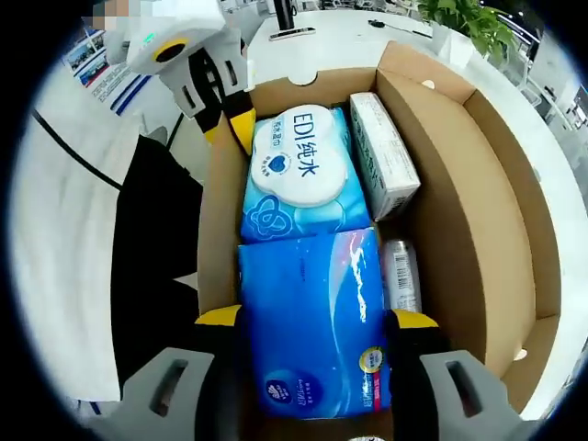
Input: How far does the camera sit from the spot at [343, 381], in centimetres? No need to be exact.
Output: roughly 9 cm
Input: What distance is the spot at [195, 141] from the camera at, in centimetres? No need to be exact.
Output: roughly 150 cm
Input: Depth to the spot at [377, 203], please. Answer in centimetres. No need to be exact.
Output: roughly 15 cm
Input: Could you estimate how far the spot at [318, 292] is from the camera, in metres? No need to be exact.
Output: roughly 0.11 m
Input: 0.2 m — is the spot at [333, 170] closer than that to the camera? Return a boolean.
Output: true
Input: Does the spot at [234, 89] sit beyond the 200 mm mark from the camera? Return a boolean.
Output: false
